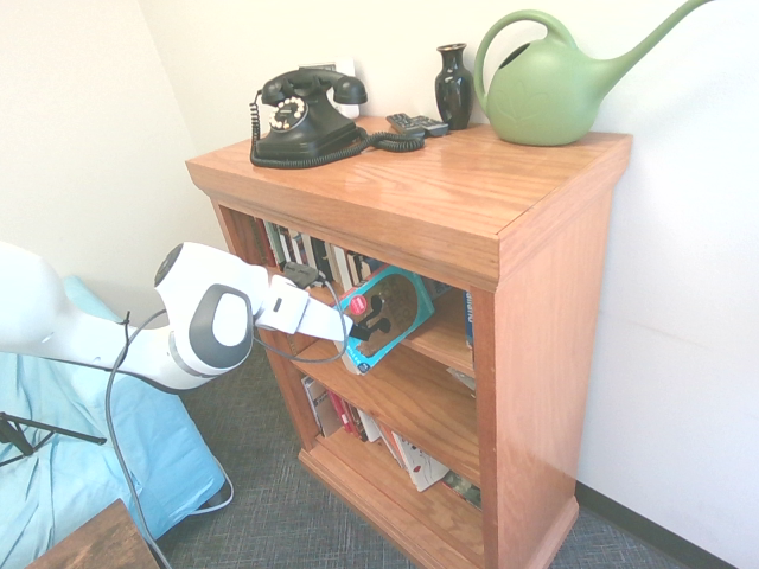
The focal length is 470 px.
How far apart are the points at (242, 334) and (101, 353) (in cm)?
17.4
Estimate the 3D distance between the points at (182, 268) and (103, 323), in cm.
12.5
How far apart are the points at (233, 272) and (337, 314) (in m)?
0.154
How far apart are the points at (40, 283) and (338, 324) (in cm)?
35.0
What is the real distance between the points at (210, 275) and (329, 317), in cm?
16.8
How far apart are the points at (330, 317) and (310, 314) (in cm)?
2.9
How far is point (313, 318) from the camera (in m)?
0.652
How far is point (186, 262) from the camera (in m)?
0.593
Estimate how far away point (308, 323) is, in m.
0.651
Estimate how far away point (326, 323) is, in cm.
65.8
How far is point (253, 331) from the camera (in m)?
0.607
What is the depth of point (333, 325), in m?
0.664
